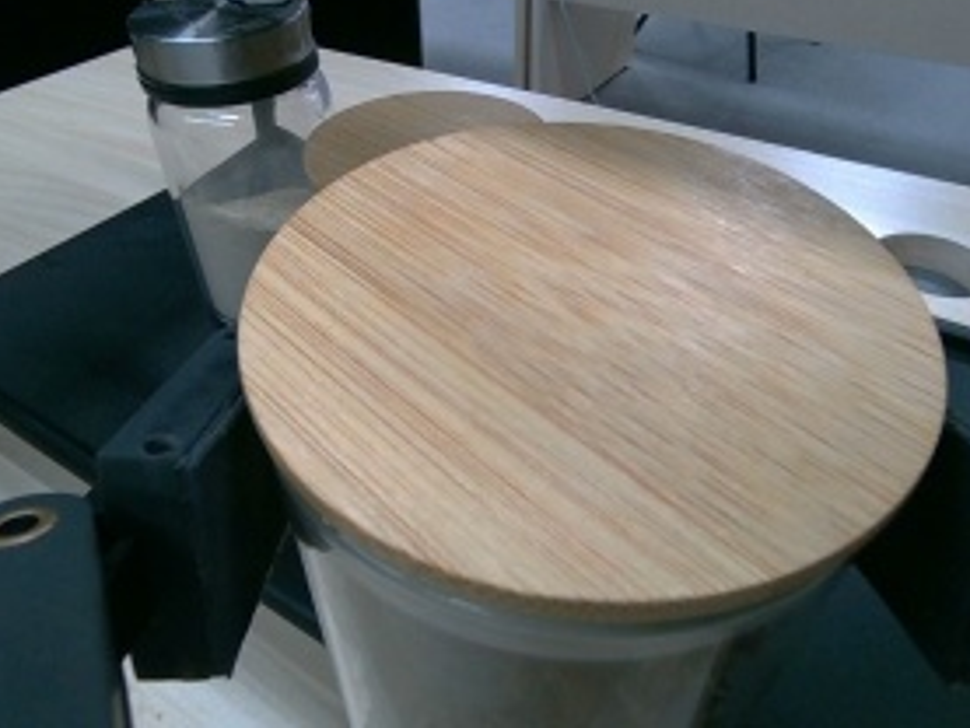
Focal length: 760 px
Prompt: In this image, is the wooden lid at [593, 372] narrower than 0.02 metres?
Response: no

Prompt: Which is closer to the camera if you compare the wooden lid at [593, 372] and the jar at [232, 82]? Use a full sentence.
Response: When the wooden lid at [593, 372] and the jar at [232, 82] are compared by distance to the camera, the closer is the wooden lid.

